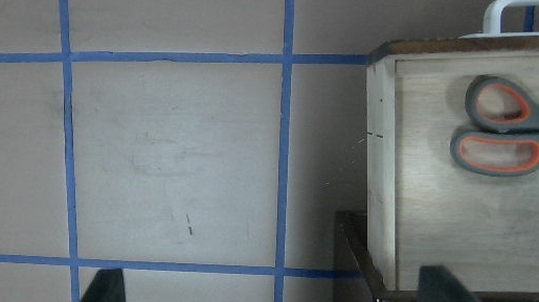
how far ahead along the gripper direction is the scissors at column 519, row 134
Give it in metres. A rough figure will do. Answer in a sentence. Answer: Only counting the approach direction, the scissors at column 519, row 134 is forward of the fingertip plane by 0.24 metres.
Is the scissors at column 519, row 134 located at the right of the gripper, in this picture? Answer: yep
